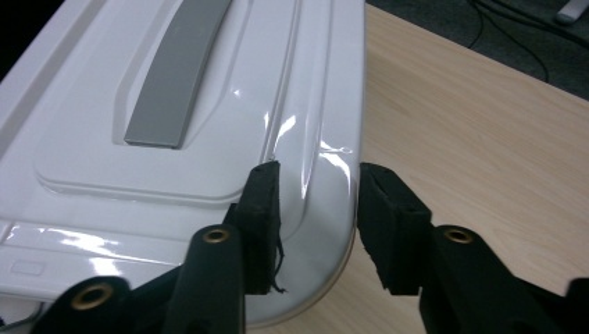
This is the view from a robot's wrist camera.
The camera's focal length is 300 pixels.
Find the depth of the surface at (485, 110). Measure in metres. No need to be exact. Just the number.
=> 0.28
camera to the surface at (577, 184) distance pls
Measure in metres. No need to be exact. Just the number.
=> 0.24
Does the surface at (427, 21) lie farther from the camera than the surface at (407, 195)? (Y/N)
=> Y
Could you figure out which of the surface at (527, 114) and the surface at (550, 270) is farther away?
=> surface at (527, 114)
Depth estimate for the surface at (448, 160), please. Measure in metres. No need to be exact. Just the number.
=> 0.26
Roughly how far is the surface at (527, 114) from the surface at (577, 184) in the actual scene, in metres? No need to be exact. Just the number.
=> 0.07
